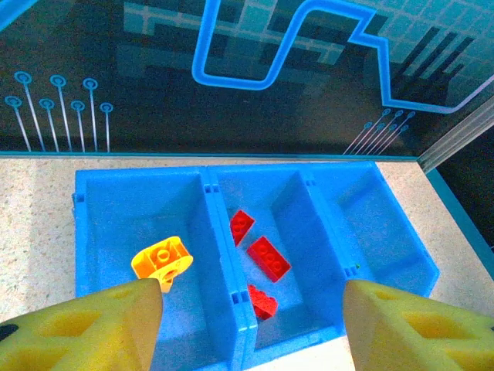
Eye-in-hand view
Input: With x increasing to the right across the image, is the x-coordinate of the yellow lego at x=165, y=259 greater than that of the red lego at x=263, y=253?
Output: no
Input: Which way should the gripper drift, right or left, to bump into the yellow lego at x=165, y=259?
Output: left
